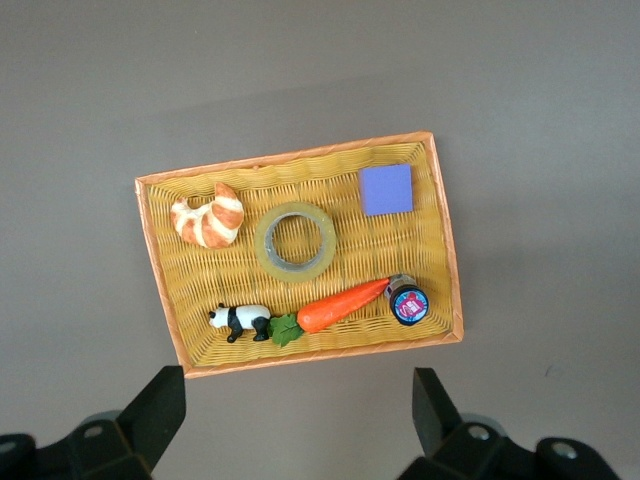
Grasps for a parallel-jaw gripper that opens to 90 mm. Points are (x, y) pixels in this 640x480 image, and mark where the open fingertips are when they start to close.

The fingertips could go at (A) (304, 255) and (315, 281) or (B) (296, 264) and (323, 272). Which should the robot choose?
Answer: A

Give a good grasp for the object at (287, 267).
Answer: [[258, 213], [283, 230]]

